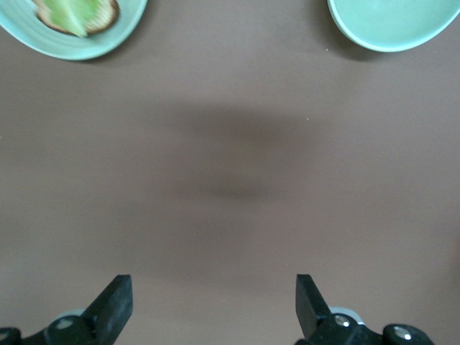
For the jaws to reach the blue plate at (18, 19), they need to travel 0.234m left, 0.226m up and 0.172m forward.
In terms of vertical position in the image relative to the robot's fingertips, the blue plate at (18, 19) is further up.
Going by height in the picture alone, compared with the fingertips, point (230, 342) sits lower.
